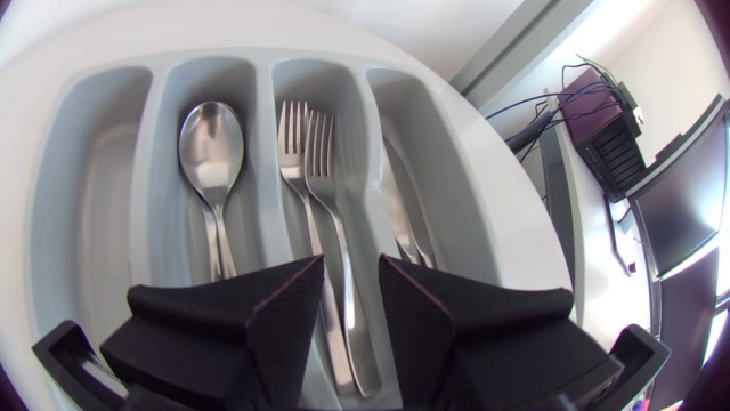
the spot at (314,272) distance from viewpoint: 3.5 inches
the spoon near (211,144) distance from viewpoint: 5.4 inches
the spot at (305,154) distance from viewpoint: 7.1 inches
